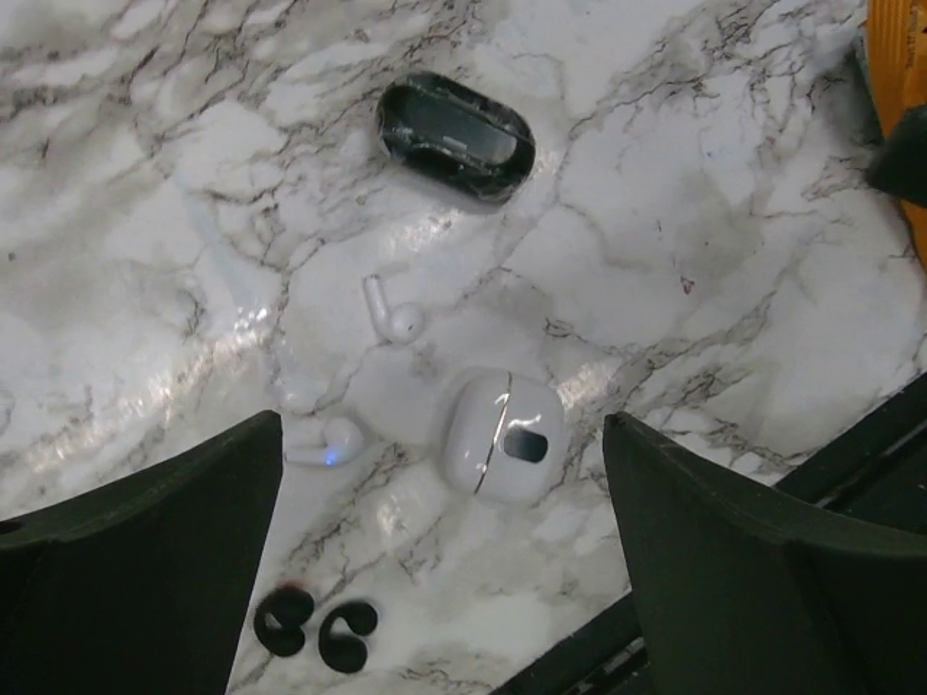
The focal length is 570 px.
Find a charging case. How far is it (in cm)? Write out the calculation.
Pixel: (503, 449)
Opposite edges: (489, 498), (523, 377)
Span in the image = √((523 − 489)² + (498 − 377)²) = 126 px
True span ≈ 5.1 cm
Depth = focal length × true span ÷ span in the image = 570 × 5.1 ÷ 126 = 23.1 cm
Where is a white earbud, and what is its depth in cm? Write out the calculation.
Pixel: (400, 325)
Opposite edges: (365, 296), (419, 334)
Span in the image = √((419 − 365)² + (334 − 296)²) = 66 px
True span ≈ 2.8 cm
Depth = focal length × true span ÷ span in the image = 570 × 2.8 ÷ 66 = 24.2 cm
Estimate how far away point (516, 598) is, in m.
0.252
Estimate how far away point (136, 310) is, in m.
0.222
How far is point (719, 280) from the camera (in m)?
0.272
